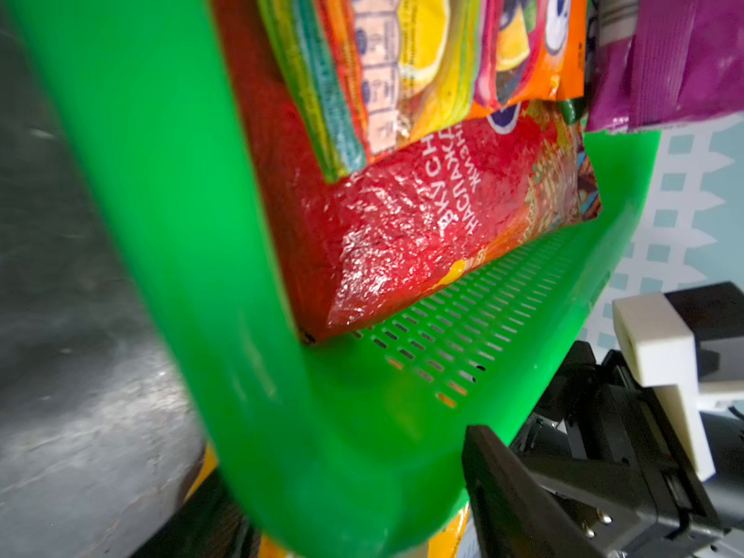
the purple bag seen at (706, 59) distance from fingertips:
7.9 in
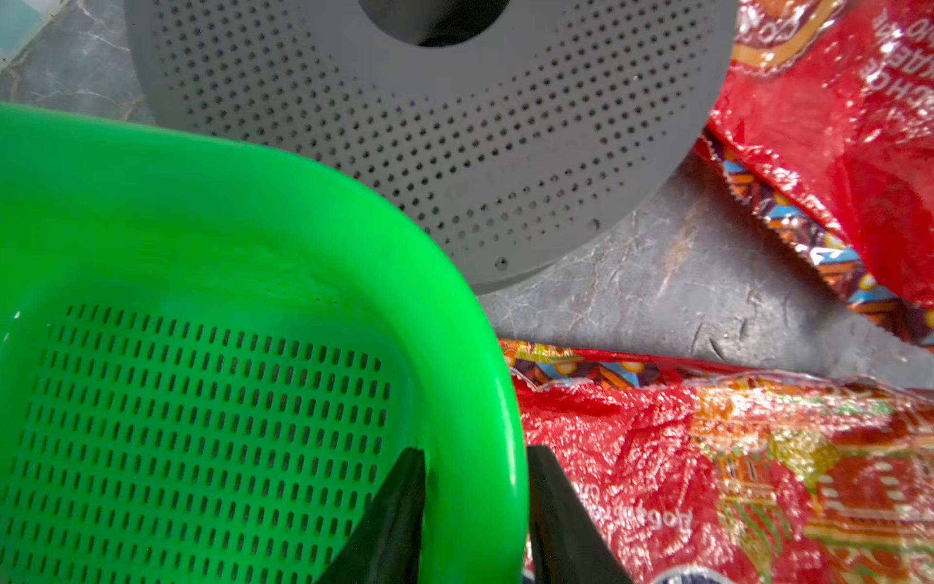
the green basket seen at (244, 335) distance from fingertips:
4.1 in
